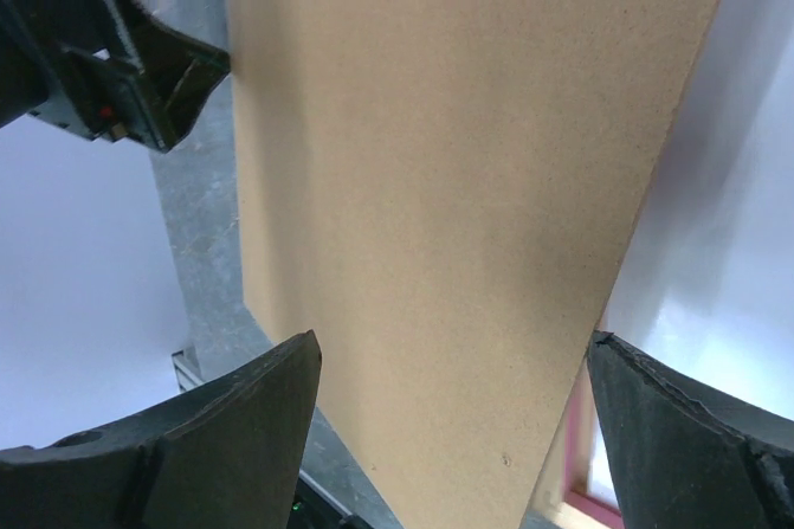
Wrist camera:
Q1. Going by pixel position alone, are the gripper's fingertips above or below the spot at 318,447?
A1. above

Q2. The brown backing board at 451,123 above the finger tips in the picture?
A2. yes

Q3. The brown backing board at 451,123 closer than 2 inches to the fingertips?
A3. no

